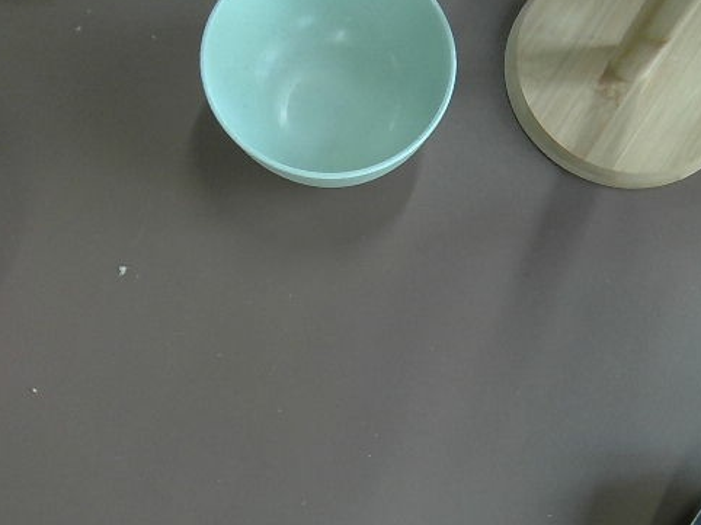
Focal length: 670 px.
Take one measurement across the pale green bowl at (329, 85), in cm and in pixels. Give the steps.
Physical size: about 12.9 cm
Edges: (204, 88), (453, 88)
Apparent size = 453 - 204 = 249 px
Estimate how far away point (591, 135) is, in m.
0.401
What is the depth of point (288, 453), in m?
0.373
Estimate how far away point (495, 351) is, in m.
0.388
